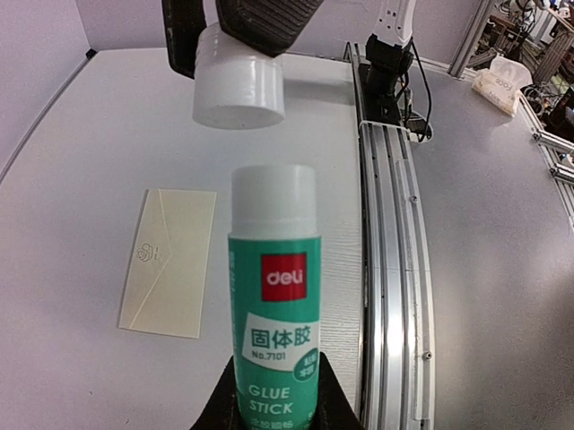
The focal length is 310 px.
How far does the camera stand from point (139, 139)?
51.4 centimetres

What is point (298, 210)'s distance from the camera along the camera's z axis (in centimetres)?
5.6

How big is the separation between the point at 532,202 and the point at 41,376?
915mm

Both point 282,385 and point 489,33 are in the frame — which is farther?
point 489,33

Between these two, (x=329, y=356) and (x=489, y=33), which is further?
(x=489, y=33)

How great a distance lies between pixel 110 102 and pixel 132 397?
0.570 m

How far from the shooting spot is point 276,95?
61 mm

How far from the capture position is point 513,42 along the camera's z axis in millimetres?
1817

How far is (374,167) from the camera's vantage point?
501 millimetres

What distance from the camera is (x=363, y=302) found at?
1.262 ft

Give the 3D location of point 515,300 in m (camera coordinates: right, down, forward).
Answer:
(0.383, 0.146, 0.378)

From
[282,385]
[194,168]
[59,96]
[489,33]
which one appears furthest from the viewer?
[489,33]

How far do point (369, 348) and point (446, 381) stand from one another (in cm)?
12.3

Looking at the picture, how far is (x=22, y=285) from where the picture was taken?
0.356m

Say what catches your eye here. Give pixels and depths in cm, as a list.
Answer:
- tissue pack (502,85): 61.2 cm
- green glue stick (273,296): 5.5 cm
- aluminium rail (386,224): 43.6 cm

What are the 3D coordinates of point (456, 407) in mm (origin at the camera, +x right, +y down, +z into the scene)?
(236, 261, 299)

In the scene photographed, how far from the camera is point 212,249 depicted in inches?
16.26

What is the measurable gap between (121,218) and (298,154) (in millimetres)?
306
